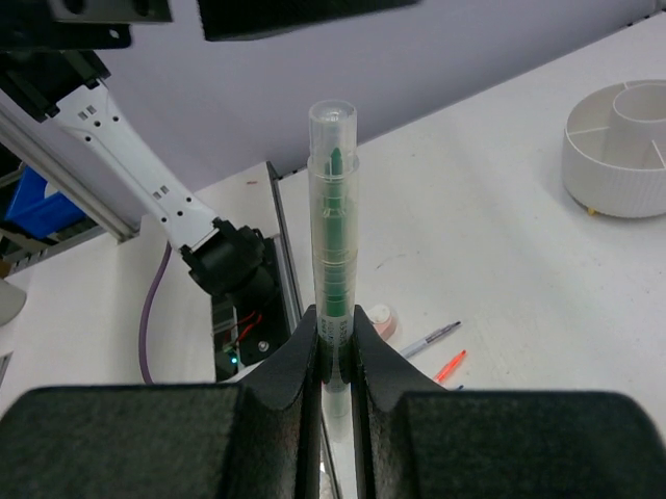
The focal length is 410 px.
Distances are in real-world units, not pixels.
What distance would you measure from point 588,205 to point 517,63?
379mm

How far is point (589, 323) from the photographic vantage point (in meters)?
0.422

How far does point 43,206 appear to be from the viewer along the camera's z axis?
0.910 meters

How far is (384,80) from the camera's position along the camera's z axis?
2.284ft

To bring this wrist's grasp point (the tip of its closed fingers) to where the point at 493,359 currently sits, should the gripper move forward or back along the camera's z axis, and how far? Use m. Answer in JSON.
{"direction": "forward", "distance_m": 0.283}

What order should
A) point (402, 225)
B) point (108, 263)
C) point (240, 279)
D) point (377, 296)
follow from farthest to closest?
point (108, 263), point (402, 225), point (377, 296), point (240, 279)

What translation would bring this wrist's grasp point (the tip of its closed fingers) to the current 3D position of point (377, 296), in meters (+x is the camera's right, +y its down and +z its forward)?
(0.047, 0.034, 0.375)

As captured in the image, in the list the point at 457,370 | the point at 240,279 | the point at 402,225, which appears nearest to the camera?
the point at 457,370

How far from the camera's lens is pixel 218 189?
759 mm

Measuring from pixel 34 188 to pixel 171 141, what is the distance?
52.0cm

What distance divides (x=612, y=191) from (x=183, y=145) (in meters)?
0.632

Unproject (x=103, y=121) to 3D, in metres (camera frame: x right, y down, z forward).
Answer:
(-0.230, -0.131, 0.392)

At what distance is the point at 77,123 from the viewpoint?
0.383m

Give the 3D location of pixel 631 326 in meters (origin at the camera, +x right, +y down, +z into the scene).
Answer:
(0.292, 0.072, 0.407)

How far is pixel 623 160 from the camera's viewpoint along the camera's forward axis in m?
0.439

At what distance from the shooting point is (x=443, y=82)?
2.372ft

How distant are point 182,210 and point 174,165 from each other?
1.065 ft

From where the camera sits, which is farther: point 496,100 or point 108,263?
point 108,263

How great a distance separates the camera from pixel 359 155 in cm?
70.2

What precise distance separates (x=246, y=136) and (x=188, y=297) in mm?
295

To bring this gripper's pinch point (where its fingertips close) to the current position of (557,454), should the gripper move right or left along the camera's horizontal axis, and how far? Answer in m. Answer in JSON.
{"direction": "right", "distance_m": 0.017}

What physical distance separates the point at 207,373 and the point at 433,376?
29.3cm

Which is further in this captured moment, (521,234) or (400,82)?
(400,82)

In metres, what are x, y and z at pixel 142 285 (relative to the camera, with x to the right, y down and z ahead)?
(-0.333, 0.049, 0.681)

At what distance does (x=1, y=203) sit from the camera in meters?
1.225

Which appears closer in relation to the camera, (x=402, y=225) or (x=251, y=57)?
(x=402, y=225)

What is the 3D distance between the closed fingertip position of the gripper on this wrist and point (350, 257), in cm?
6.1
